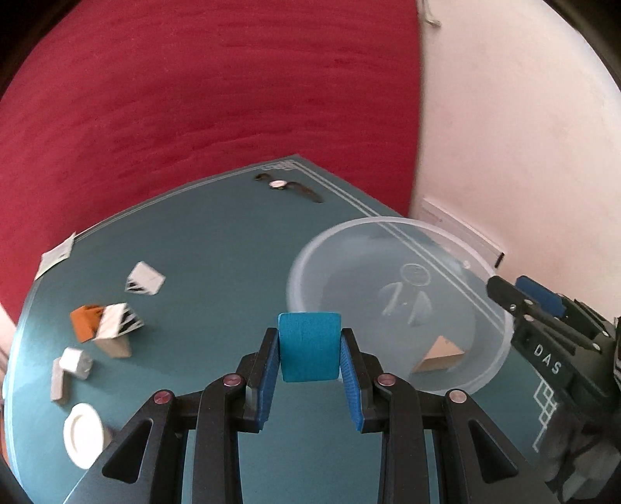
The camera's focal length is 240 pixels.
[request] Let me know the depth of the tan wooden wedge at (x=440, y=355).
1) 15.5 centimeters
2) 3.5 centimeters
3) 32.7 centimeters
4) 7.4 centimeters
[reply] 1) 15.5 centimeters
[request] What's the distance from my viewpoint to pixel (x=376, y=415)?
1) 6.4 centimeters
2) 3.5 centimeters
[reply] 1) 6.4 centimeters
[request] Which is at less depth: pixel (x=309, y=78) or the teal block at (x=309, y=347)?
1) pixel (x=309, y=78)
2) the teal block at (x=309, y=347)
[reply] 2) the teal block at (x=309, y=347)
[request] Is pixel (x=425, y=144) less than 100 centimeters away from where the picture was taken?
1) No
2) Yes
[reply] 2) Yes
[request] Please determine how far apart the teal block at (x=309, y=347) and the tan wooden wedge at (x=440, y=355) are.
1) 6.1 centimeters
2) 11.2 centimeters
3) 20.5 centimeters
[reply] 2) 11.2 centimeters
[request] Which is farther from the spot the photo was taken from, pixel (x=273, y=126) or pixel (x=473, y=242)?
1) pixel (x=273, y=126)
2) pixel (x=473, y=242)
[reply] 2) pixel (x=473, y=242)
[request] camera to pixel (x=417, y=131) distance pls
1) 69.9 centimeters
2) 143.6 centimeters
[reply] 1) 69.9 centimeters
[request] What distance separates pixel (x=417, y=131) from pixel (x=309, y=78)?
1) 45.6 centimeters
2) 361.7 centimeters
3) 90.9 centimeters
4) 181.4 centimeters
[reply] 1) 45.6 centimeters
